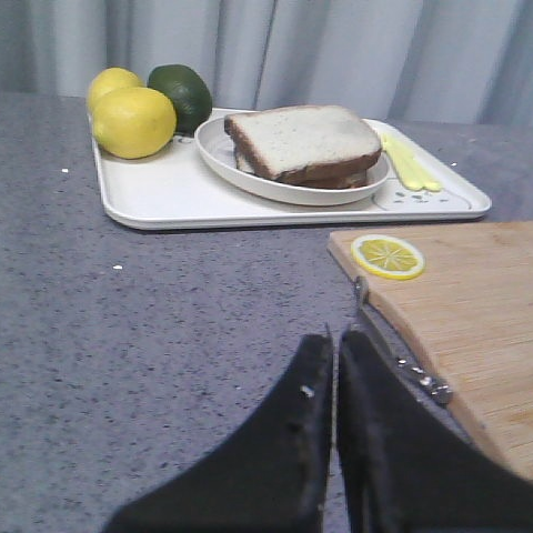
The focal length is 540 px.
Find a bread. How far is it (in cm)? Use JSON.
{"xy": [297, 144], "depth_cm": 50.7}
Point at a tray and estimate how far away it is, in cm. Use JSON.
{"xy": [169, 189], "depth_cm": 48.3}
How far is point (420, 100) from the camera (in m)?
0.855
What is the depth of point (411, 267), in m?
0.410
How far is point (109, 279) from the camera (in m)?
0.366
